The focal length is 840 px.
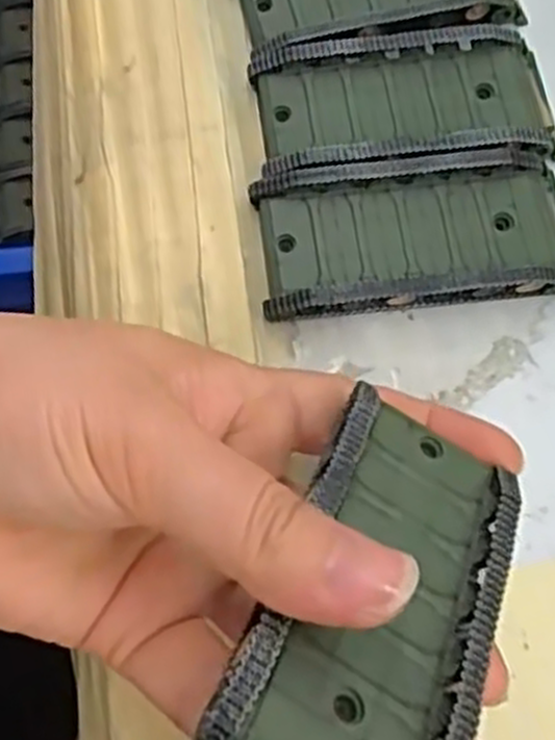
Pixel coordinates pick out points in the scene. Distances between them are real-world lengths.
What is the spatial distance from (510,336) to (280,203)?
0.263 ft

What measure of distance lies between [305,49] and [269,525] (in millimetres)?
166

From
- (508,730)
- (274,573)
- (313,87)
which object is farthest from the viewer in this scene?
(313,87)

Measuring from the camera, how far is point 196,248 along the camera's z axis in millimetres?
256

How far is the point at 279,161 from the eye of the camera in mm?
256

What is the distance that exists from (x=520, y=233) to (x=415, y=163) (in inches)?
1.47

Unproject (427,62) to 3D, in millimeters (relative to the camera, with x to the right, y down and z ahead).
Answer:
(49, -101, 266)

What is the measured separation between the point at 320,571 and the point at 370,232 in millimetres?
123

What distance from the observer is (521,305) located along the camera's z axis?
0.868 feet

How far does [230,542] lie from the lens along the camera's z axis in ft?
0.530

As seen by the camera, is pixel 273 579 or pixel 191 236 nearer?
pixel 273 579

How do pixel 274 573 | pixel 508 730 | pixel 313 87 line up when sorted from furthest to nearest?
pixel 313 87 > pixel 508 730 > pixel 274 573

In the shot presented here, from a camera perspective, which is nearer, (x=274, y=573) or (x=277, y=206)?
(x=274, y=573)

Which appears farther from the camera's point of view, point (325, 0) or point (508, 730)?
point (325, 0)

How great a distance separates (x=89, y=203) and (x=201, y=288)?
4.6cm

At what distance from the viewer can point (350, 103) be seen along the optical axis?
0.268m

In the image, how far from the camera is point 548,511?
0.252 metres

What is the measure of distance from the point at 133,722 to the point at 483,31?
0.751 feet

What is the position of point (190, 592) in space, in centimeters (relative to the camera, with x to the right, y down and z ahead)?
(-1.9, 4.7, 19.1)

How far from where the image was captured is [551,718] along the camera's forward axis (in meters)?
0.241

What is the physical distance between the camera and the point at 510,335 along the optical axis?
0.863 feet

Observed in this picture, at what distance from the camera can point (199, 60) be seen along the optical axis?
273 millimetres

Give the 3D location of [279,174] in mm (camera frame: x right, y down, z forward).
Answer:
(1, -61, 254)
